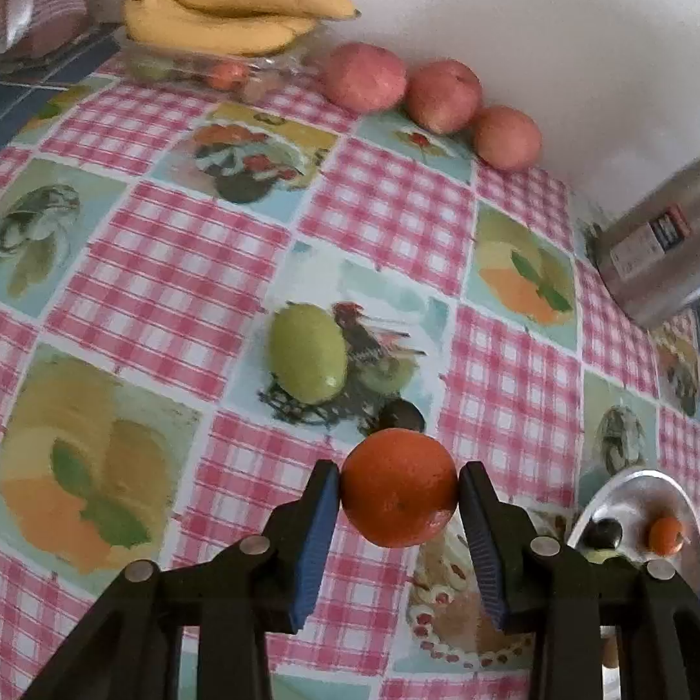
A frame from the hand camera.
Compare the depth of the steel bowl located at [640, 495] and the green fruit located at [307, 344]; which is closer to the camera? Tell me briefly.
The green fruit is nearer the lens.
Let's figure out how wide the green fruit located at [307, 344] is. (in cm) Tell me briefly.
Best guess: 3.8 cm.
